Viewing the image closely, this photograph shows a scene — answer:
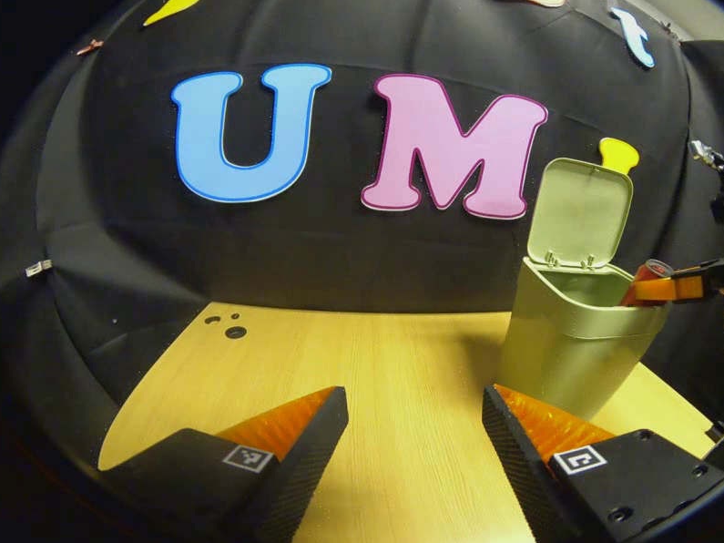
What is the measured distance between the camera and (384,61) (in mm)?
390

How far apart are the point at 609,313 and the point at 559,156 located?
1.392 feet

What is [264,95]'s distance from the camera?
0.421m

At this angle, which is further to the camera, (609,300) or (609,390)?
(609,300)

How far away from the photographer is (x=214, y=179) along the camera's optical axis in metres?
0.501

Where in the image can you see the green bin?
[569, 349]

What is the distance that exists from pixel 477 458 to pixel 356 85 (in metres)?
0.720

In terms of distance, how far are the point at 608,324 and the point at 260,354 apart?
2.027 feet

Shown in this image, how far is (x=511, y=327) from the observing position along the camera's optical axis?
1.463ft

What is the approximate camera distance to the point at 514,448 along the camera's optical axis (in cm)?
8.4

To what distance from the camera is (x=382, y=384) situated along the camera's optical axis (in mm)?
507

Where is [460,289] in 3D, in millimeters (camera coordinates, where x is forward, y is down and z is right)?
(663, 49, 232)

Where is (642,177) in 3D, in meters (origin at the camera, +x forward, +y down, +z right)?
(0.458, -0.284, 0.725)

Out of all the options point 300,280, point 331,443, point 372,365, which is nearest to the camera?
point 331,443

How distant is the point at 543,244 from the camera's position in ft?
1.326

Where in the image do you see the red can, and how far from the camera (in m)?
(647, 276), 0.227 m

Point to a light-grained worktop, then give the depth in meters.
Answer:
(410,399), 0.465 meters

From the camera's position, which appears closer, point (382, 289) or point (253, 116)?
point (253, 116)

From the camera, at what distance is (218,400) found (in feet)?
1.430

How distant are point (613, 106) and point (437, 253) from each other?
0.598m
